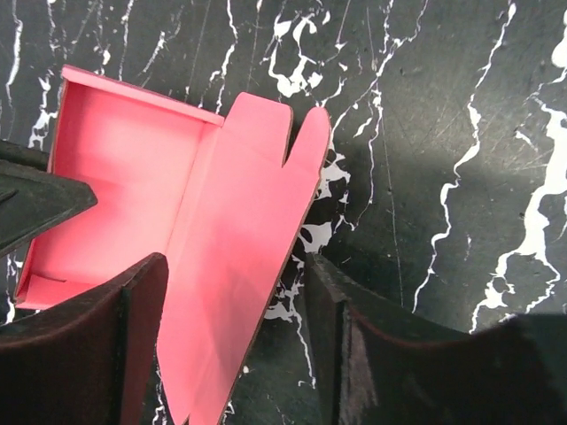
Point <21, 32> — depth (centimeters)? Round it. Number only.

27

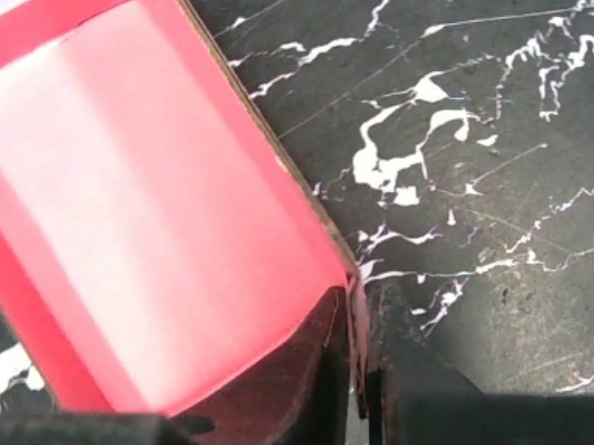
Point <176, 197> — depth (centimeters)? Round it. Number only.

22

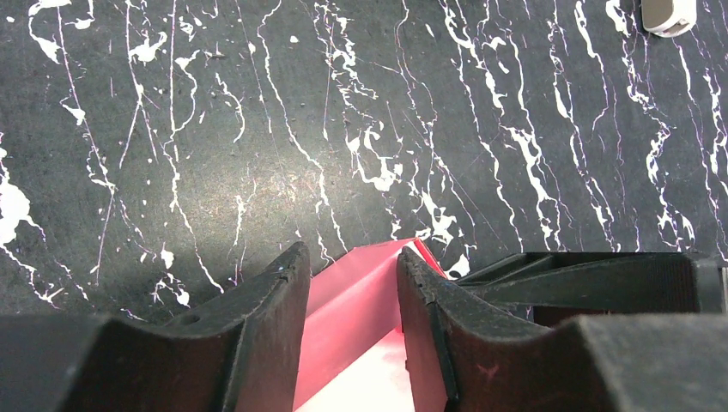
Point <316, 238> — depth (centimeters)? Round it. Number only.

22

